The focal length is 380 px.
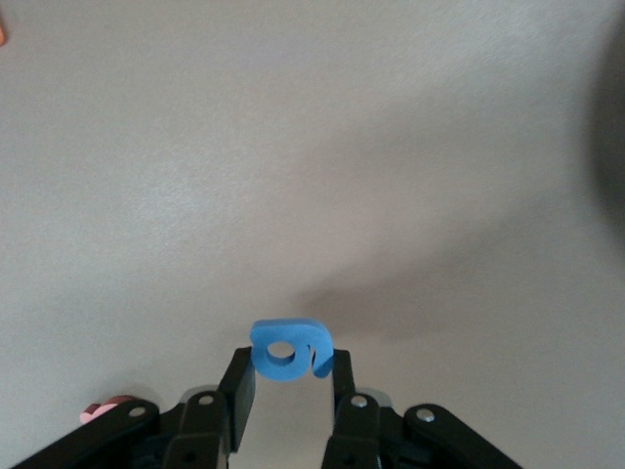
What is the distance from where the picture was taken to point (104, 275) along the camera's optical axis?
0.20 metres

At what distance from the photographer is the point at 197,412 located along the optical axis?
0.11 m

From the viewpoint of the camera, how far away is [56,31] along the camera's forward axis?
176 mm

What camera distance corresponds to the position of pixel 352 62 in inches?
6.69

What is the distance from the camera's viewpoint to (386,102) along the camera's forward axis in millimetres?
172

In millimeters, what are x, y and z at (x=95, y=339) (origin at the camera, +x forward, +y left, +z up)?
(206, 121, -55)

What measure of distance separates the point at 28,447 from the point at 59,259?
120mm

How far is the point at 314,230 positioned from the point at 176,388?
118 mm

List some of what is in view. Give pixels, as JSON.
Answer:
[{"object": "blue letter", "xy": [287, 350]}]

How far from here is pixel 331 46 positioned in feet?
0.56

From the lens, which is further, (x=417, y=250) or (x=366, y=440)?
(x=417, y=250)

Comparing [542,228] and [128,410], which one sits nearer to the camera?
[128,410]

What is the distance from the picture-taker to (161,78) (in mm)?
177

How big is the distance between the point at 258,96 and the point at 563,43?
0.14 m

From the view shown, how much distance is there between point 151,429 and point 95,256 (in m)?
0.12

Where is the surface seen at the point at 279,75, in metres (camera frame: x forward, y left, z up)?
(0.173, 0.016, 0.075)

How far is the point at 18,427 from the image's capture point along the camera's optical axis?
221mm

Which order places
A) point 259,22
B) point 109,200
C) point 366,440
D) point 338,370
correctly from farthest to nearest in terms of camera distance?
point 109,200 > point 259,22 > point 338,370 > point 366,440
